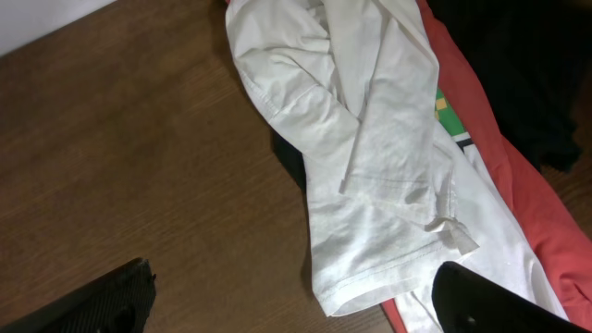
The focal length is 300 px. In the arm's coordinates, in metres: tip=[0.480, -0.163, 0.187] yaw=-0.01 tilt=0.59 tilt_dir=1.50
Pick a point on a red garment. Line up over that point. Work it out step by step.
Red garment: at (560, 243)
Going straight down, the gripper lands at: (284, 233)
Error right in the picture ~ 0.244 m
Error up in the picture ~ -0.006 m
Picture right, in the arm's axes = (cos(yaw), sin(yaw)) = (cos(-0.01), sin(-0.01)) = (1.000, -0.010)
Picture up, in the arm's axes = (-sin(yaw), cos(yaw)) = (0.010, 1.000)
Move = error right * picture right + error up * picture up = 0.244 * (1.000, -0.010) + (-0.006) * (0.010, 1.000) = (0.244, -0.008) m
Goal = tip + move = (0.480, -0.163) + (0.244, -0.008) = (0.724, -0.171) m
Distance to move = sqrt(0.244**2 + (-0.008)**2) = 0.244 m
Lined up before moving (within 0.02 m)? 0.244 >= 0.02, so no
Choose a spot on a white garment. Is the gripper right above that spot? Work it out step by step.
White garment: at (339, 84)
Going straight down, the gripper lands at: (284, 233)
Error right in the picture ~ 0.048 m
Error up in the picture ~ 0.135 m
Picture right, in the arm's axes = (cos(yaw), sin(yaw)) = (cos(-0.01), sin(-0.01)) = (1.000, -0.010)
Picture up, in the arm's axes = (-sin(yaw), cos(yaw)) = (0.010, 1.000)
Move = error right * picture right + error up * picture up = 0.048 * (1.000, -0.010) + 0.135 * (0.010, 1.000) = (0.049, 0.135) m
Goal = tip + move = (0.480, -0.163) + (0.049, 0.135) = (0.529, -0.028) m
Distance to move = sqrt(0.049**2 + 0.135**2) = 0.144 m
Lined up (within 0.02 m)? 0.144 >= 0.02, so no
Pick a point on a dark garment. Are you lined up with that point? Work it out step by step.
Dark garment: at (523, 40)
Going straight down, the gripper lands at: (284, 233)
Error right in the picture ~ 0.239 m
Error up in the picture ~ 0.195 m
Picture right, in the arm's axes = (cos(yaw), sin(yaw)) = (cos(-0.01), sin(-0.01)) = (1.000, -0.010)
Picture up, in the arm's axes = (-sin(yaw), cos(yaw)) = (0.010, 1.000)
Move = error right * picture right + error up * picture up = 0.239 * (1.000, -0.010) + 0.195 * (0.010, 1.000) = (0.241, 0.193) m
Goal = tip + move = (0.480, -0.163) + (0.241, 0.193) = (0.721, 0.030) m
Distance to move = sqrt(0.241**2 + 0.193**2) = 0.309 m
Lined up (within 0.02 m)? 0.309 >= 0.02, so no
